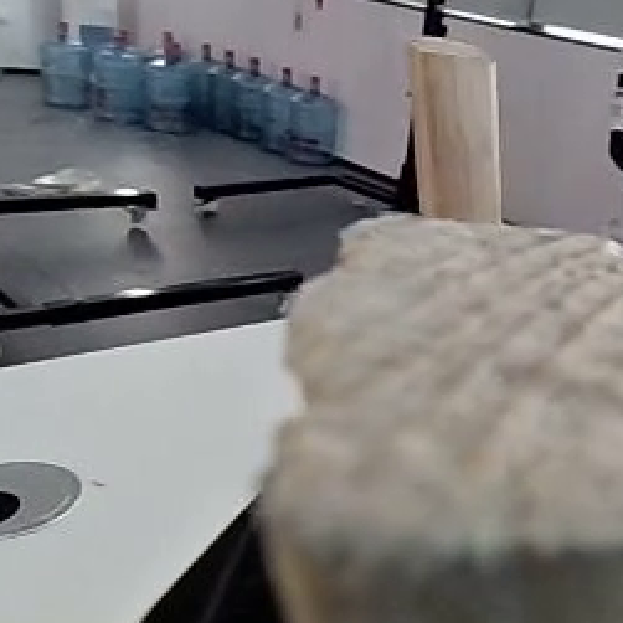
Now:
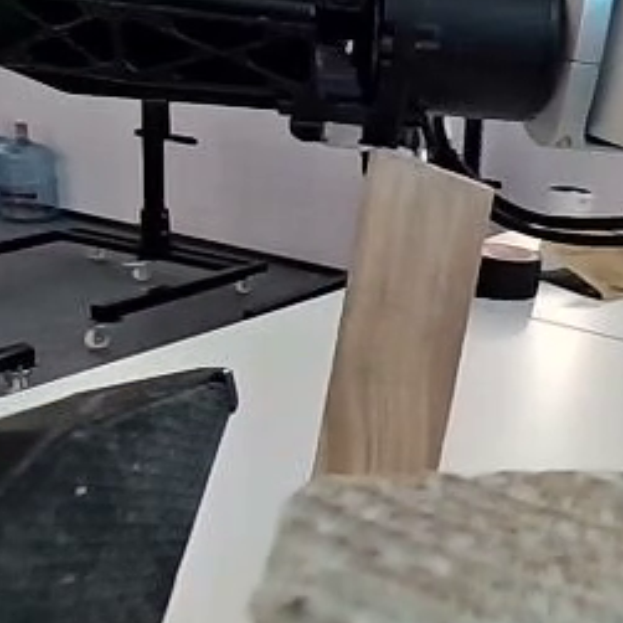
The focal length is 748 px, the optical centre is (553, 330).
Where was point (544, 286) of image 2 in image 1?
out of view
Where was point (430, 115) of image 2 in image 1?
moved
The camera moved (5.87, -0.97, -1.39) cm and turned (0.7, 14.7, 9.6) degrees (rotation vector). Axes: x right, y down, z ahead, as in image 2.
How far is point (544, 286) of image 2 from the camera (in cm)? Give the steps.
In image 1: out of view, so can't triangulate
Estimated depth ≈ 89.8 cm
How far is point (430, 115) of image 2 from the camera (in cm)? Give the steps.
In image 1: it moved, so can't triangulate
Estimated depth ≈ 20.7 cm
